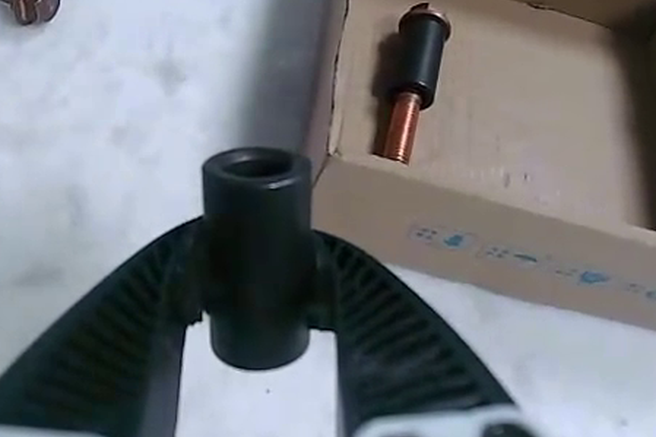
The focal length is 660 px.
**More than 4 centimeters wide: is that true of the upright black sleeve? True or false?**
False

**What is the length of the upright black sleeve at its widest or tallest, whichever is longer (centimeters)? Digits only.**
4.1

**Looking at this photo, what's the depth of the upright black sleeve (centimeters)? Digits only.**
11.4

